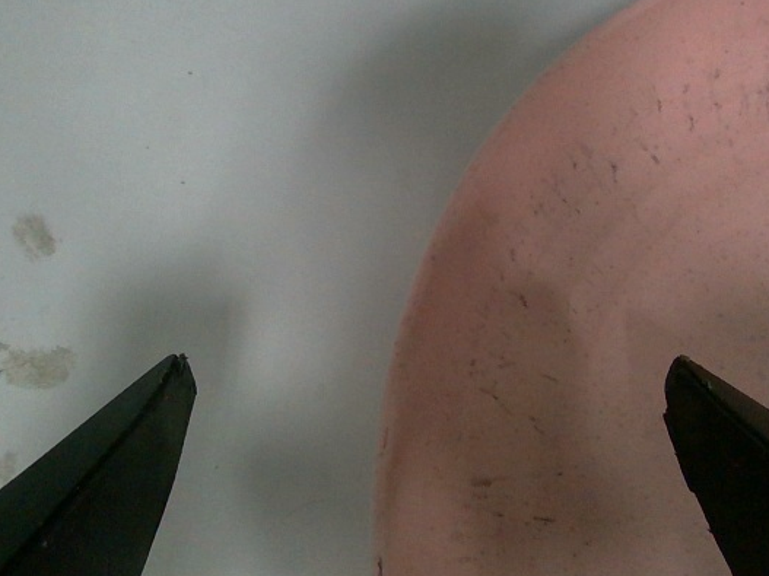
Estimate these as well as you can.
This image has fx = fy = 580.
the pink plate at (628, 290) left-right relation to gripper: Right.
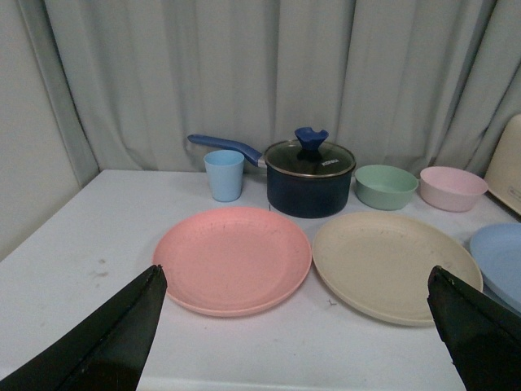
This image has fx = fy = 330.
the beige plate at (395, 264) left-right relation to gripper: Right.
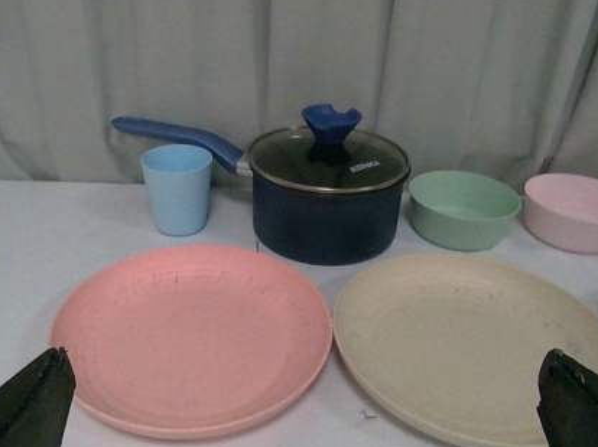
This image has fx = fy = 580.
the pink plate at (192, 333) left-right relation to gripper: Left.
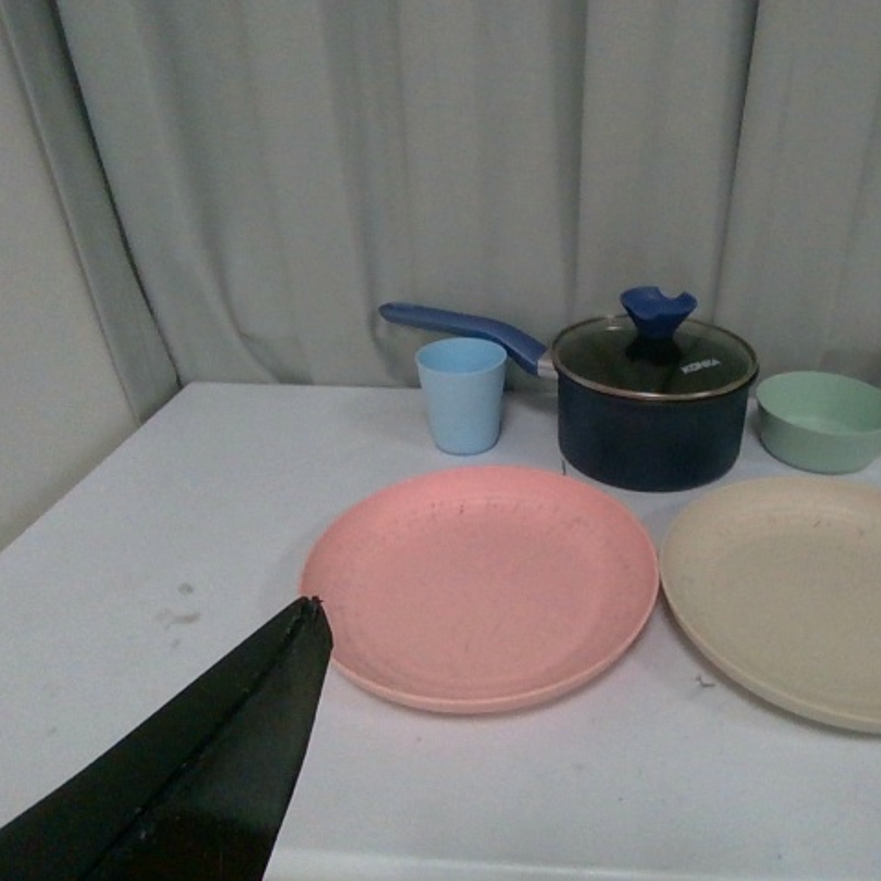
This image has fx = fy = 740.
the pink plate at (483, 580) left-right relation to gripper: Left.
